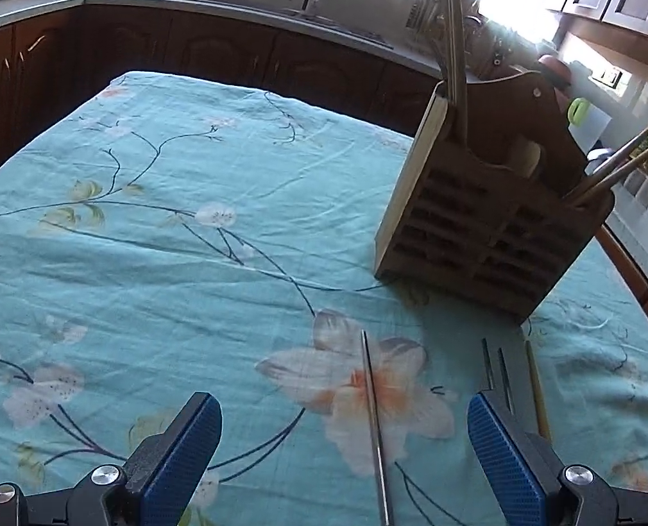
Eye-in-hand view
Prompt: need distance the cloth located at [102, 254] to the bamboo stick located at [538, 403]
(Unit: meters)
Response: 0.311

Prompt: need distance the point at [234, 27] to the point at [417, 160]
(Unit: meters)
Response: 1.084

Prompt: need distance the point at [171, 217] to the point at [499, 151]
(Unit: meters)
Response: 0.247

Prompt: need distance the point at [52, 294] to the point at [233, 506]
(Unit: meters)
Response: 0.154

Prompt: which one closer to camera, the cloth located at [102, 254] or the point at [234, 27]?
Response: cloth located at [102, 254]

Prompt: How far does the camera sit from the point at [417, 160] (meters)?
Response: 0.261

